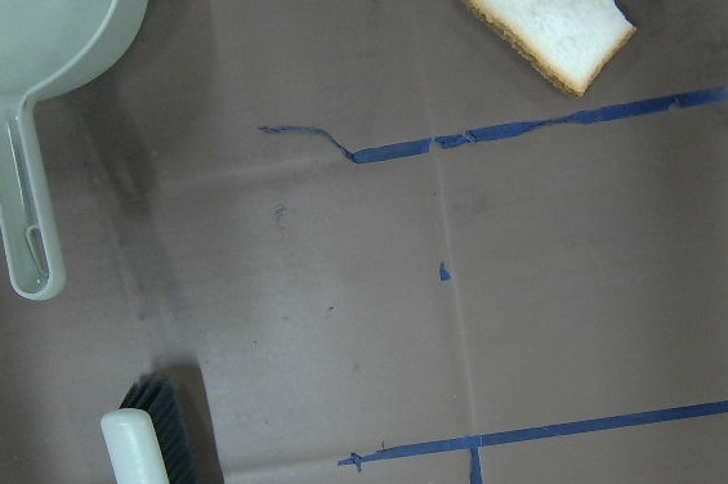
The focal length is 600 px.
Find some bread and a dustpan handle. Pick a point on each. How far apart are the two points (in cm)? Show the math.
Bread: pixel (568, 37), depth ≈ 40.4 cm
Dustpan handle: pixel (19, 180), depth ≈ 38.4 cm
Gap across the image ≈ 37.2 cm
Depth gap = 40.4 - 38.4 = 2.0 cm
Straight-line distance = √(gap across the image² + depth gap²) = √(37.2² + 2.0²) = 37.3 cm
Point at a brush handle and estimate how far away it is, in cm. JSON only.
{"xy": [128, 430], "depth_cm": 43.3}
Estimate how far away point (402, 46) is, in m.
0.423
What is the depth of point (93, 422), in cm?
50.0
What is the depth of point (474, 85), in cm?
42.8
